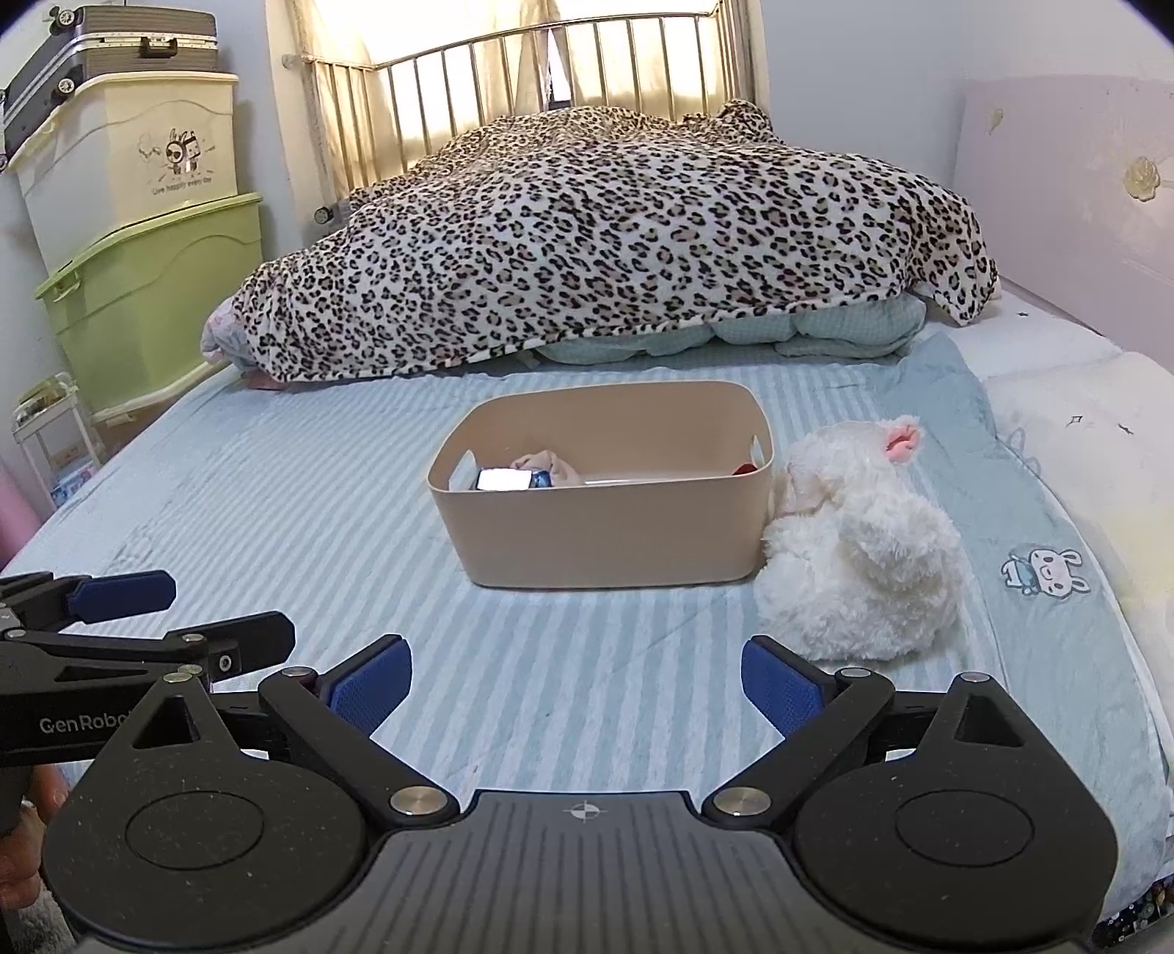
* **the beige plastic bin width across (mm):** 273
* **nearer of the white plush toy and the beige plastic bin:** white plush toy
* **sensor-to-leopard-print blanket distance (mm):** 768
